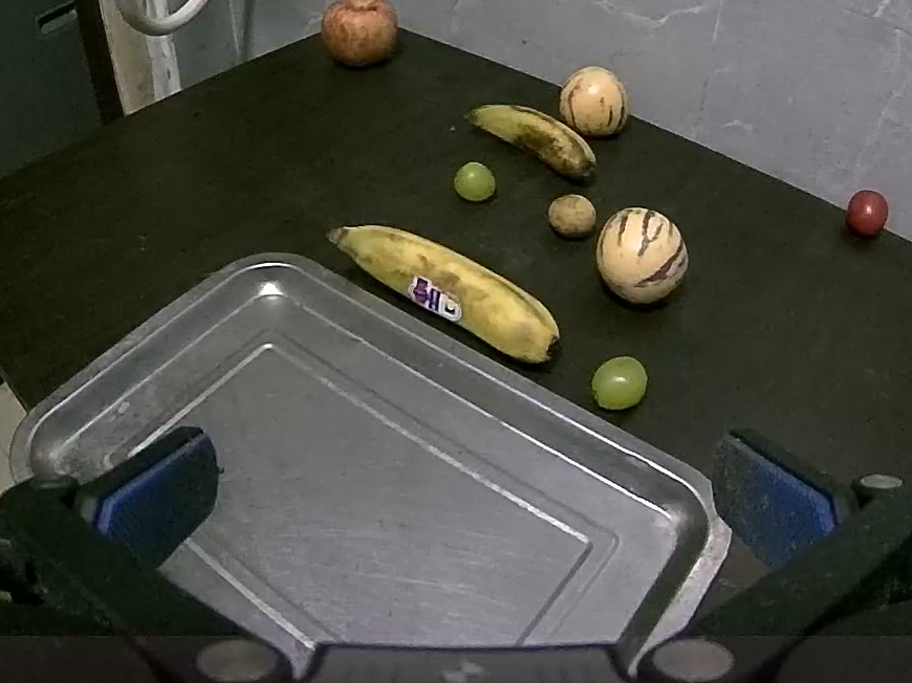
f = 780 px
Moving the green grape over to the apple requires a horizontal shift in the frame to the left.
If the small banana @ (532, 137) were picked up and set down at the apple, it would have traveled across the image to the left.
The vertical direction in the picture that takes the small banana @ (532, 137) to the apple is up.
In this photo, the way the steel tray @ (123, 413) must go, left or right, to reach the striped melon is right.
